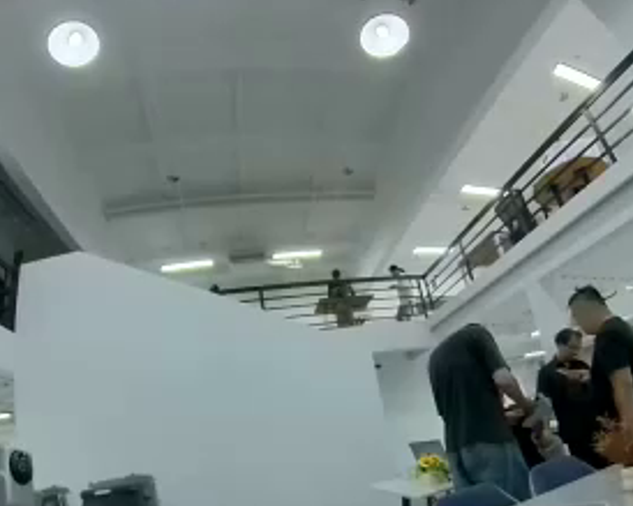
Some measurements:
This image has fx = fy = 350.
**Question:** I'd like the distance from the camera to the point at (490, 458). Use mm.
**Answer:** 1189 mm

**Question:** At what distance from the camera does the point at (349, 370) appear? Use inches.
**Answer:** 143.6 in

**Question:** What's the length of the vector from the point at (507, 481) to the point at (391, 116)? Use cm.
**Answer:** 533.0 cm

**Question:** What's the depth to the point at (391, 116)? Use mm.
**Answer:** 5491 mm

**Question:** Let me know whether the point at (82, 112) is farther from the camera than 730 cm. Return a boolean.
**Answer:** False

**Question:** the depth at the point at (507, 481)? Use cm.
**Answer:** 111.4 cm

